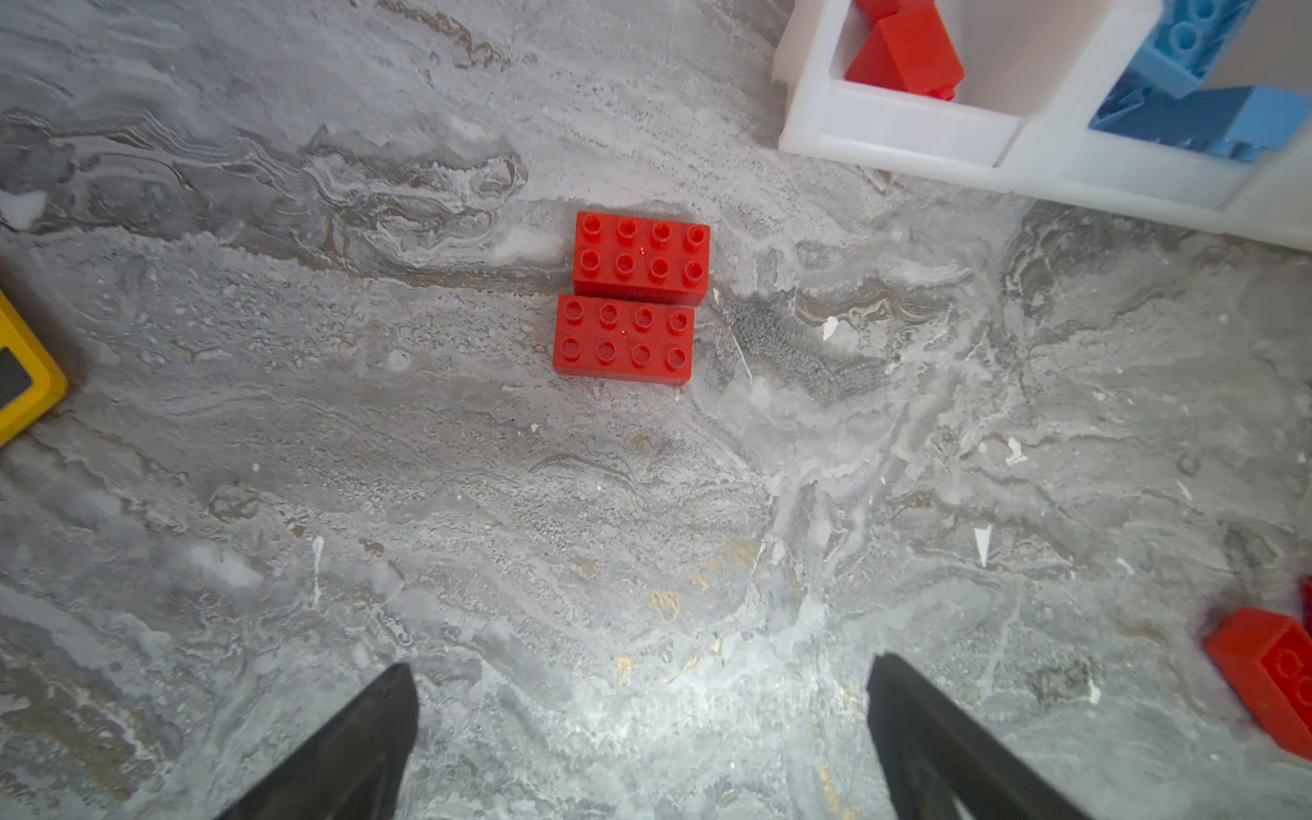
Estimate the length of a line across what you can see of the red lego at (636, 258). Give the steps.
Actual size ≈ 6.1 cm
Edge pixels: (575, 252), (708, 266)
Size in pixels = √((708 - 575)² + (266 - 252)²) = 134 px
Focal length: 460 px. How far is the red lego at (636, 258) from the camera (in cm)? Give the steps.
Distance from the camera = focal length · actual size / size in pixels = 460 · 6.1 / 134 = 20.9 cm
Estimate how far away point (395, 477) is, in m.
0.216
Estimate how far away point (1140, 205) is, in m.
0.228
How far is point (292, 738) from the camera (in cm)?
20.3
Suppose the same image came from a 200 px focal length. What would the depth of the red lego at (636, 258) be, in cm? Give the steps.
Distance from the camera = focal length · actual size / size in pixels = 200 · 6.1 / 134 = 9.1 cm
